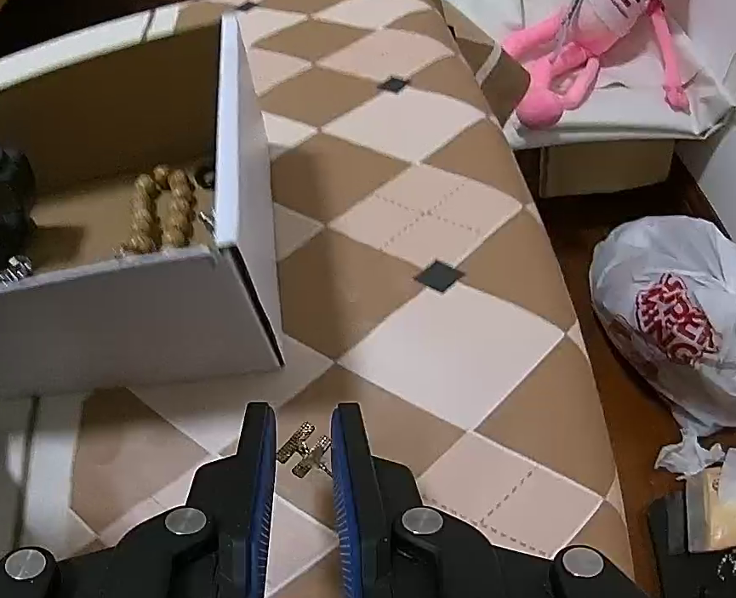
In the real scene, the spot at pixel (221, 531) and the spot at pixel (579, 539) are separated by 120 mm, point to point.
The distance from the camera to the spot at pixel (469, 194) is 215 mm.
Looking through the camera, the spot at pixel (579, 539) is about 143 mm away.
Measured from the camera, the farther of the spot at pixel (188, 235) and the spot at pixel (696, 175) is the spot at pixel (696, 175).
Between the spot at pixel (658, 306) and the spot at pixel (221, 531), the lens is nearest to the spot at pixel (221, 531).
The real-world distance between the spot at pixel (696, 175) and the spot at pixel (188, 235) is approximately 778 mm.
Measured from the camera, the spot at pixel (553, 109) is 533 mm away.
